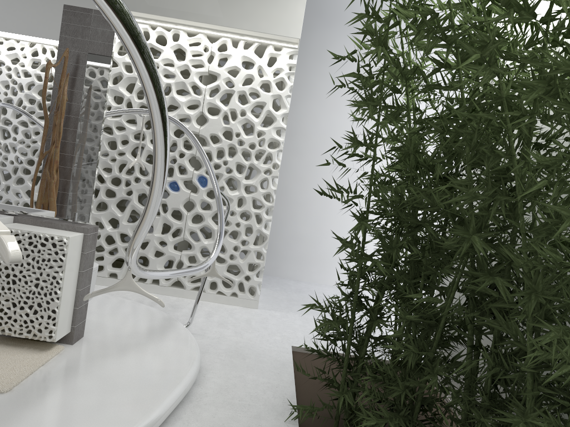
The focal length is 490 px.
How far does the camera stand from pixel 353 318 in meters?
3.20

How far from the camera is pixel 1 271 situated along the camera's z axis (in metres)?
3.21

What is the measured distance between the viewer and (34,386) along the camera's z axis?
2.83m

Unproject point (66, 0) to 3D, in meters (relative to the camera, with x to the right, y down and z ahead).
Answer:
(-1.55, -1.51, 3.50)

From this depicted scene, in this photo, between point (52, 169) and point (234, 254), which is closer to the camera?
point (52, 169)

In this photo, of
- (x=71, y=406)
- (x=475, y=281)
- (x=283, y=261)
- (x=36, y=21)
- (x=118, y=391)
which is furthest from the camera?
(x=283, y=261)

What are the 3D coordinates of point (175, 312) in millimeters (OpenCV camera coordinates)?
(-1165, 1053, 5259)

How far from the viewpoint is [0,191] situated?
3.57 metres

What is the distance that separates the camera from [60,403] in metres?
2.68

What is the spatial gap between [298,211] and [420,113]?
15.1 feet

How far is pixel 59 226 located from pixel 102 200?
97.1 inches

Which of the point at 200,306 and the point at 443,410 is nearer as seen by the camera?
the point at 443,410

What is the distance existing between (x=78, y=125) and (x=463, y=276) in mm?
2778

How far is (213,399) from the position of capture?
335 cm

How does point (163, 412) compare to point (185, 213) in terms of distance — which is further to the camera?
point (185, 213)

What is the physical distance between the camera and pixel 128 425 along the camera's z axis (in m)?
2.56

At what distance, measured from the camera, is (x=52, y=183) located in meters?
3.57

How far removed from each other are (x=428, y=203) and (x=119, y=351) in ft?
7.81

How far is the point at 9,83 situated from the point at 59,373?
2.06m

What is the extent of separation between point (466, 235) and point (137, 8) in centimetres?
456

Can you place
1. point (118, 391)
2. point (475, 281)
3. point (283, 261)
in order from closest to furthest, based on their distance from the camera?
point (475, 281) → point (118, 391) → point (283, 261)

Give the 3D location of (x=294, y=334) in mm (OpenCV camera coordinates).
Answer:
(95, 1261, 5116)

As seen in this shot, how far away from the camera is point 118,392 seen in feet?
9.54
